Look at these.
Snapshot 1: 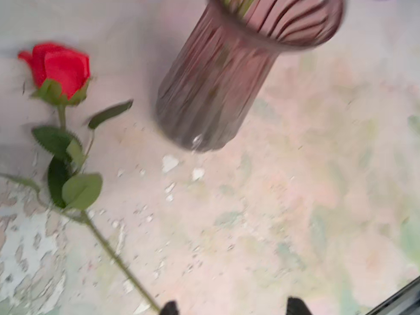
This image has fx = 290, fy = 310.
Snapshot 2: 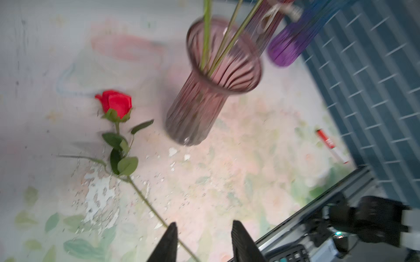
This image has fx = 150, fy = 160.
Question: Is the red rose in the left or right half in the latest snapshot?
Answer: Left

